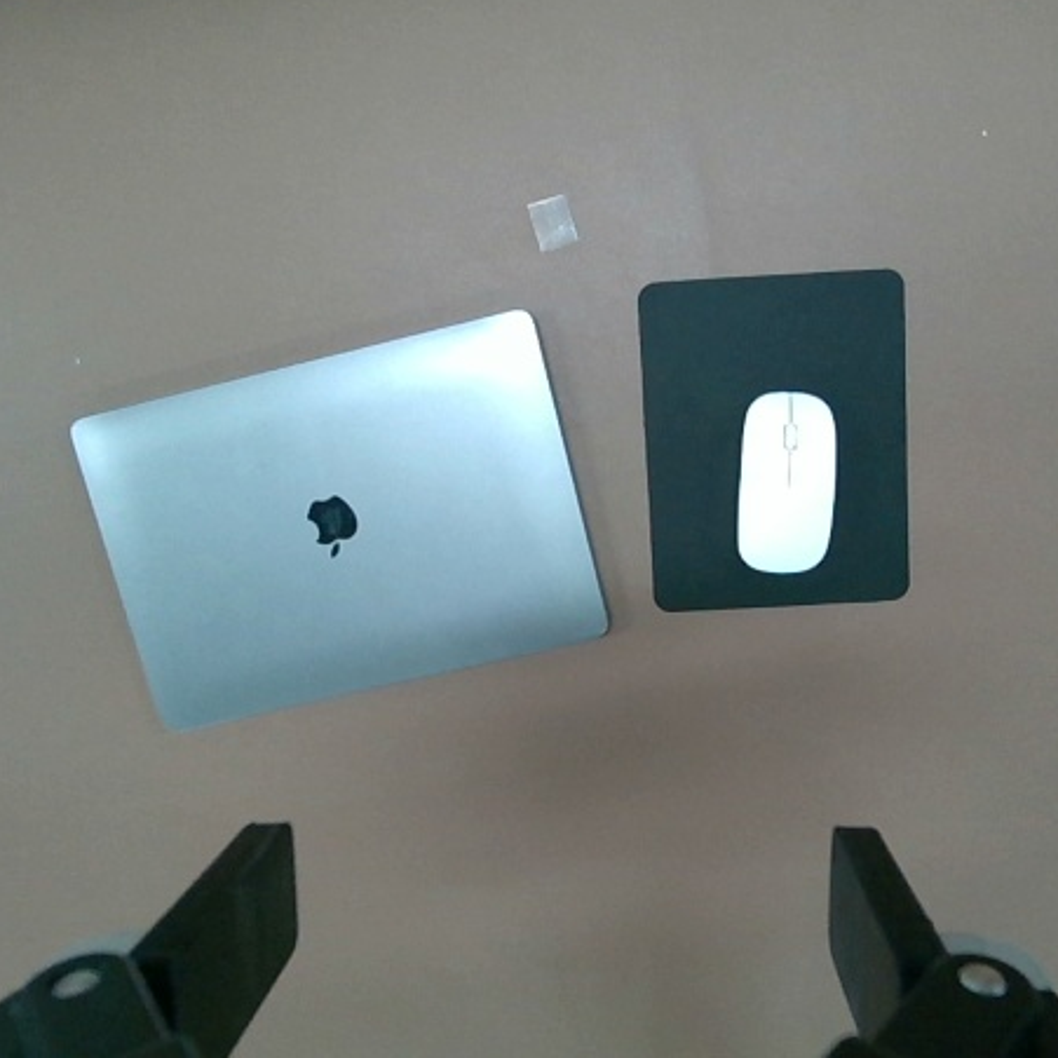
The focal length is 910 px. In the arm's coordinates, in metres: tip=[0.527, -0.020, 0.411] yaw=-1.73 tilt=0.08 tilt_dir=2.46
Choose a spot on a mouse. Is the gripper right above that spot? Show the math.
Mouse: pixel (784, 484)
Going straight down, the gripper lands at: (631, 500)
Offset right in the picture ≈ 0.096 m
Offset up in the picture ≈ 0.009 m
Picture right, in the arm's axes = (cos(yaw), sin(yaw)) = (cos(-1.73), sin(-1.73)) = (-0.159, -0.987)
Picture up, in the arm's axes = (-sin(yaw), cos(yaw)) = (0.987, -0.159)
Move = offset right × picture right + offset up × picture up = 0.096 × (-0.159, -0.987) + 0.009 × (0.987, -0.159) = (-0.006, -0.096) m
New position = tip + move = (0.527, -0.020) + (-0.006, -0.096) = (0.521, -0.116) m
Length of the move = √((-0.006)² + (-0.096)²) = 0.096 m
Lined up (within 0.02 m)? 0.096 ≥ 0.02, so no
